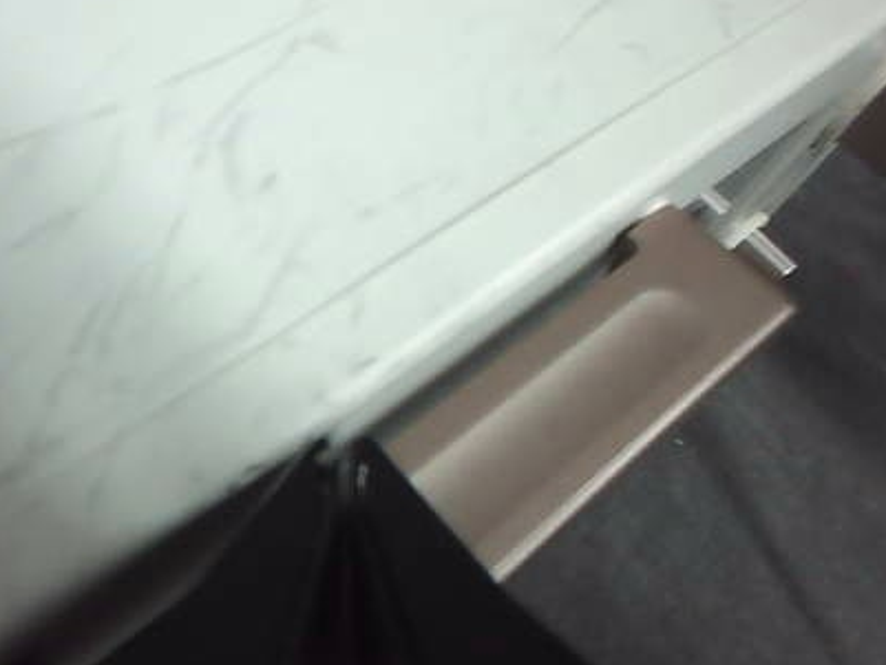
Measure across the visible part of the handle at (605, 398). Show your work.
Real size ~ 2.3 cm
Opposite edges: (541, 325), (646, 444)
Size in pixels = sqrt((646 - 541)**2 + (444 - 325)**2) = 159 px
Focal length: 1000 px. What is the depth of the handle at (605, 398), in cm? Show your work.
Depth = focal length * real size / size in pixels = 1000 * 2.3 / 159 = 14.5 cm
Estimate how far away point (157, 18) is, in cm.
15.3
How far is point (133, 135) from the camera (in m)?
0.140
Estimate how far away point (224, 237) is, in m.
0.134
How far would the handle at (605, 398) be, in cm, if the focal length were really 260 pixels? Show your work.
Depth = focal length * real size / size in pixels = 260 * 2.3 / 159 = 3.8 cm
